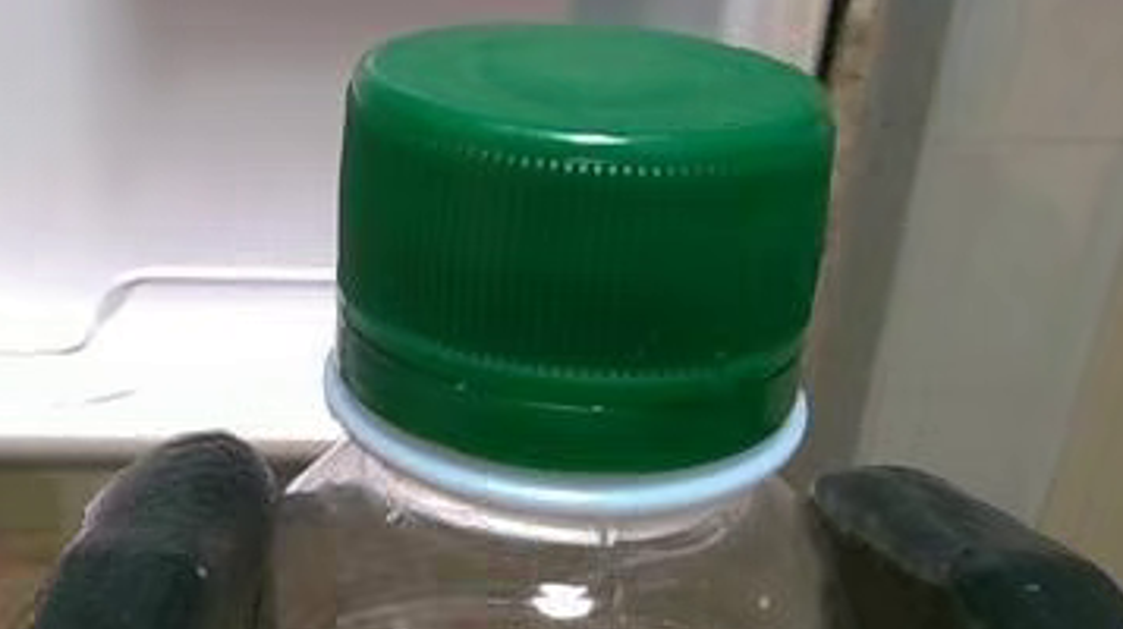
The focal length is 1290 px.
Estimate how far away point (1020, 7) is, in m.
1.046
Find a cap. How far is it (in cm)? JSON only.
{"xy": [583, 237], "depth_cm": 6.7}
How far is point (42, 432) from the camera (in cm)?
41.4
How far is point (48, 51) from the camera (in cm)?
41.1
